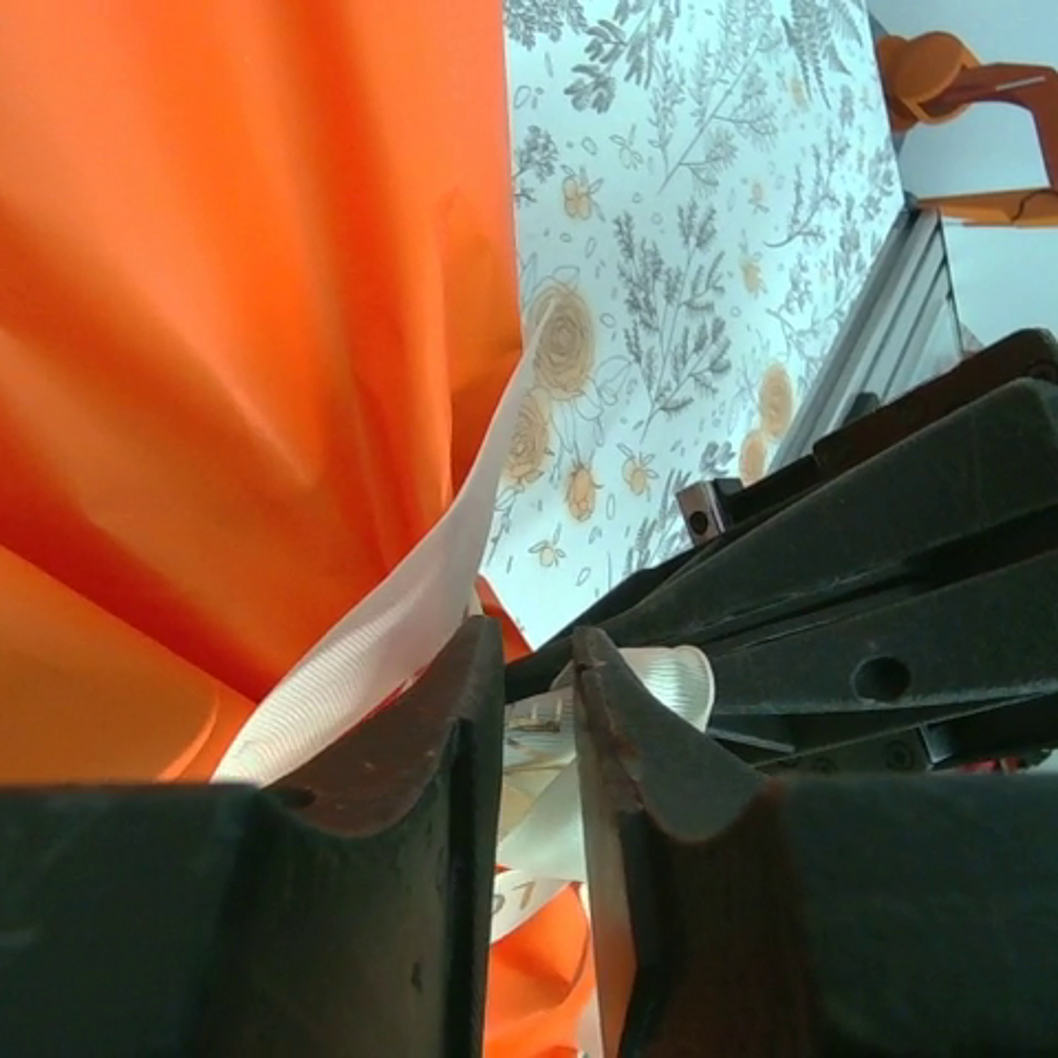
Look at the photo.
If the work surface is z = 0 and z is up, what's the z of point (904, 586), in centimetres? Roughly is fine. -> 15
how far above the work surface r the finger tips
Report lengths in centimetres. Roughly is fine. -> 10
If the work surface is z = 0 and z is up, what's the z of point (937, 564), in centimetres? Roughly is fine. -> 15
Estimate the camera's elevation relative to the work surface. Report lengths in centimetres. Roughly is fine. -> 19
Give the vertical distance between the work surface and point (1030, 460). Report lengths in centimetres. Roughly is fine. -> 17
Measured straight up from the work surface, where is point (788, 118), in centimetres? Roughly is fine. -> 0
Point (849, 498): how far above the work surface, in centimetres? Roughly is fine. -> 14
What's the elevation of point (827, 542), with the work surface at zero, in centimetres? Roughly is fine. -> 14
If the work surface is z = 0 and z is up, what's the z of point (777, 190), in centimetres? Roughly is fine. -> 0
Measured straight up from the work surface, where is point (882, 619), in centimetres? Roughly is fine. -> 15
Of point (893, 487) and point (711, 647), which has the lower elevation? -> point (711, 647)
